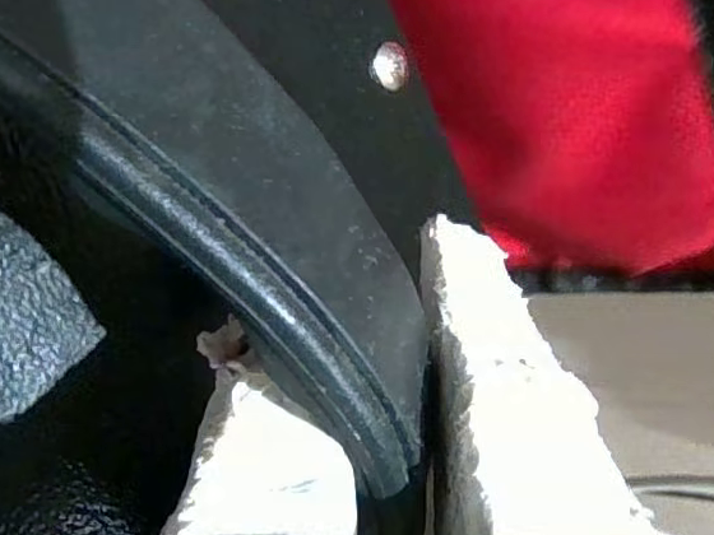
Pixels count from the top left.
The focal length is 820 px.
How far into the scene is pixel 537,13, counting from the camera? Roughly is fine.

232mm, roughly.

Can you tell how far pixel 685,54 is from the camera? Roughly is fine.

Approximately 221mm.

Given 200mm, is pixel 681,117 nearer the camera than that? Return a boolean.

False

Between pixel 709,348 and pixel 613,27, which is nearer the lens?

Pixel 613,27.

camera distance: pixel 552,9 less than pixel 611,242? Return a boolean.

True

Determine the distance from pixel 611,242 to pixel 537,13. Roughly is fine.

Roughly 101mm in a straight line.

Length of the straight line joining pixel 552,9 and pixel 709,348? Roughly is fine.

It comes to 166mm.

